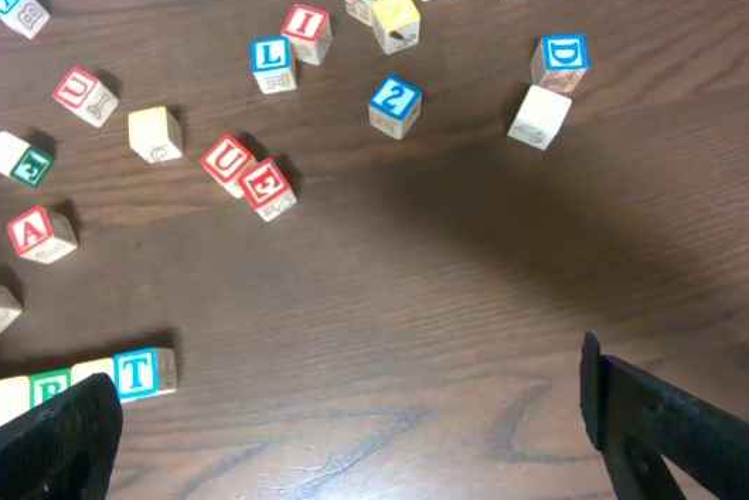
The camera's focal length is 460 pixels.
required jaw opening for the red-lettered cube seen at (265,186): 29 mm
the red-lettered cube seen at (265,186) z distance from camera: 330 mm
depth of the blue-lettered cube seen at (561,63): 334 mm
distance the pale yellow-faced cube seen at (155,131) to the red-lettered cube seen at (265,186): 101 mm
